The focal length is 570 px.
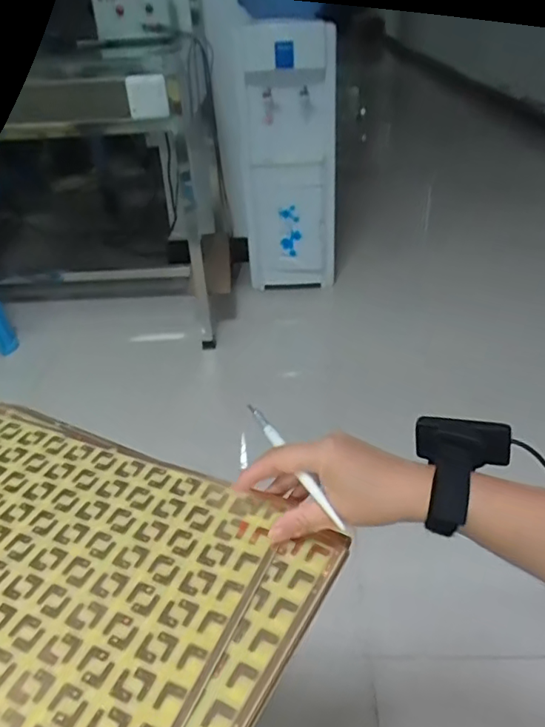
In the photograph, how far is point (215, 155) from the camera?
5.480 ft

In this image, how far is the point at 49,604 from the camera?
0.28 metres

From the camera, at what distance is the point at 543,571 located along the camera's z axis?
38.2 centimetres

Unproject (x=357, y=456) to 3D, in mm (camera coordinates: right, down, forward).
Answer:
(62, 68, 415)

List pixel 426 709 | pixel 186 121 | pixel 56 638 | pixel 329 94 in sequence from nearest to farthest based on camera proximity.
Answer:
1. pixel 56 638
2. pixel 426 709
3. pixel 329 94
4. pixel 186 121

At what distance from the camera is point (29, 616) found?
0.898 ft

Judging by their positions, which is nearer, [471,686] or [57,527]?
[57,527]

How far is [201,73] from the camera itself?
60.83 inches

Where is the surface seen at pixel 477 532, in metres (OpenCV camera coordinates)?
(0.141, 0.117, 0.392)

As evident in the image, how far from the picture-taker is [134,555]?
0.984 ft

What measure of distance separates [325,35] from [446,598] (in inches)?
53.26

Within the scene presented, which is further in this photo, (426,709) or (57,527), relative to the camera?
(426,709)

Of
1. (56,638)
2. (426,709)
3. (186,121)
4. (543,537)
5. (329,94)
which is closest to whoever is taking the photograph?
(56,638)

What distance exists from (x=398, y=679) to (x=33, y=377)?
1.23 m

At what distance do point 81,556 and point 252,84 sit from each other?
1.47 metres

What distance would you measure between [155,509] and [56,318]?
4.594 feet

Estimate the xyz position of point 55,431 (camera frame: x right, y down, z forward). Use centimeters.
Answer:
(-21.0, 6.6, 55.0)

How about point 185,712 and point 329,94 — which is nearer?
point 185,712

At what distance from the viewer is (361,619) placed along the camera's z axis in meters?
0.88

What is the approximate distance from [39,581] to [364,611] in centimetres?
70.3

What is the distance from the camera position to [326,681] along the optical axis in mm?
810

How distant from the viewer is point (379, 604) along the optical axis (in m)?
0.89

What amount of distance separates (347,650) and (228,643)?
561 mm
